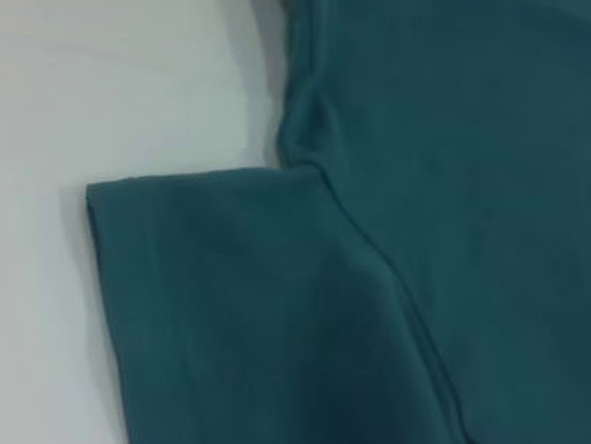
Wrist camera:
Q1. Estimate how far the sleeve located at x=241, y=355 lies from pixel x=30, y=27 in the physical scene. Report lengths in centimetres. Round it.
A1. 14

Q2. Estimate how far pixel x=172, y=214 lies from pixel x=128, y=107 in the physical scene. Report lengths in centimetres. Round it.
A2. 5

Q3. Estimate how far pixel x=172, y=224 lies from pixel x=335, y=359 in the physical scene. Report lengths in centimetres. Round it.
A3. 7

